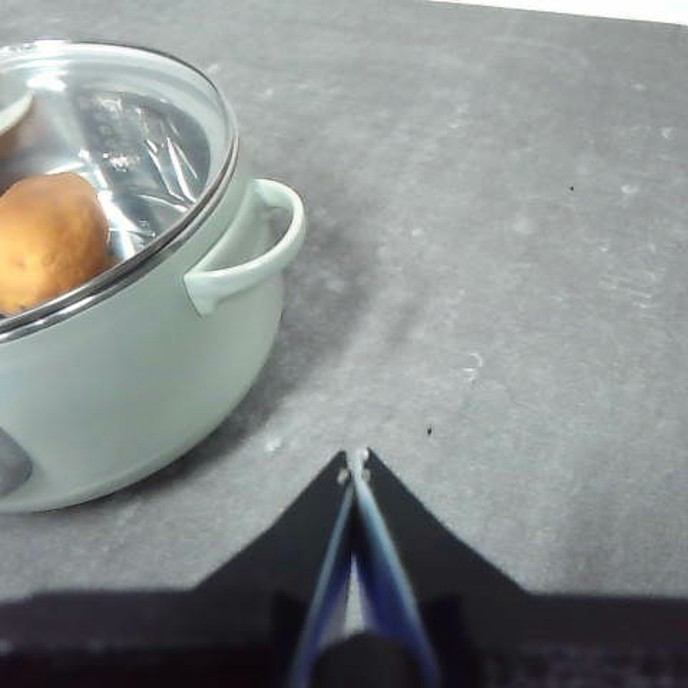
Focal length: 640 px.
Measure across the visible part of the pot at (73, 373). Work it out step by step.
Real size ≈ 24.8 cm
Edge pixels: (96, 43), (96, 498)
Size in pixels = 498 − 43 = 455 px
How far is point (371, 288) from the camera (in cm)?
42.6
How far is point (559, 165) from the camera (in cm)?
49.4
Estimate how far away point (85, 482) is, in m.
0.30
